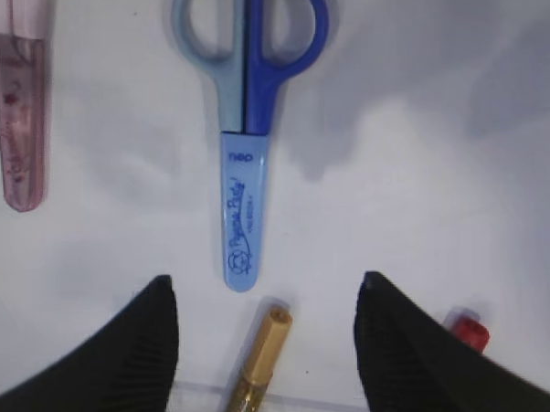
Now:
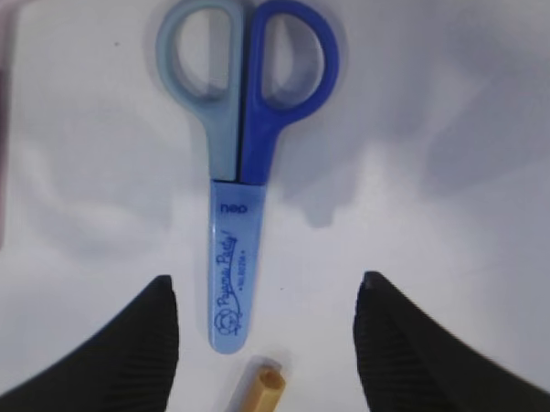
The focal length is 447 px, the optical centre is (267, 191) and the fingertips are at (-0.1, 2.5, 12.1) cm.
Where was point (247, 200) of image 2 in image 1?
[252, 149]
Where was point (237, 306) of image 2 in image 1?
[247, 247]
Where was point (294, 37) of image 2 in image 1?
[290, 0]
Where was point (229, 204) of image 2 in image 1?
[237, 153]
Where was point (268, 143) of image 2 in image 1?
[269, 98]
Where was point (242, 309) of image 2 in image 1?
[252, 250]
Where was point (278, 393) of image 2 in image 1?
[286, 327]
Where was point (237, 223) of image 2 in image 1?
[244, 170]
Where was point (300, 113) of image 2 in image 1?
[295, 69]
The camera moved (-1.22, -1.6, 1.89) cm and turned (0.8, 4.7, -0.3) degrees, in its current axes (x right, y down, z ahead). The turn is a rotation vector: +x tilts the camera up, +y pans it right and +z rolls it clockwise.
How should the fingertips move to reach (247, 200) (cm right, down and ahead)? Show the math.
Match in image 1: (252, 149)
Lens distortion: small
Without the rotation = (252, 149) rotated by (-0.8, -4.7, 0.3) degrees = (215, 155)
Shift in y = 155 − 200 = -45 px
Pixels from centre = 155 − 191 = -36 px
Depth = (focal length × move down − pixels from centre × move ahead) ÷ shift = (447 × (-1.6) − (-36) × 1.89) ÷ (-45) = (-715.2 − (-68.04)) ÷ (-45) = -647.16 ÷ (-45) = 14.4 cm
Right of the camera = (x − centre x) × depth ÷ focal length = (247 − 267) × 14.4 ÷ 447 = -0.6 cm
Down from the camera = (y − centre y) × depth ÷ focal length = (200 − 191) × 14.4 ÷ 447 = 0.3 cm
Offset = (right, down, depth) − fingertips = (-0.6, 0.3, 14.4) − (-0.1, 2.5, 12.1) = (-0.5, -2.2, 2.3) cm
Between the fingers? no
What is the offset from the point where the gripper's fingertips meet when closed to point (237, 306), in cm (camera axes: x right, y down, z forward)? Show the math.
Match in image 1: (247, 247)
Lens distortion: small
Without the rotation = (247, 247) rotated by (-0.8, -4.7, 0.3) degrees = (210, 254)
Shift in y = 254 − 306 = -52 px
Pixels from centre = 254 − 191 = 63 px
Depth = (focal length × move down − pixels from centre × move ahead) ÷ shift = (447 × (-1.6) − 63 × 1.89) ÷ (-52) = (-715.2 − 119.07) ÷ (-52) = -834.27 ÷ (-52) = 16.0 cm
Right of the camera = (x − centre x) × depth ÷ focal length = (237 − 267) × 16.0 ÷ 447 = -1.1 cm
Down from the camera = (y − centre y) × depth ÷ focal length = (306 − 191) × 16.0 ÷ 447 = 4.1 cm
Offset = (right, down, depth) − fingertips = (-1.1, 4.1, 16.0) − (-0.1, 2.5, 12.1) = (-1.0, 1.6, 3.9) cm
Between the fingers? no
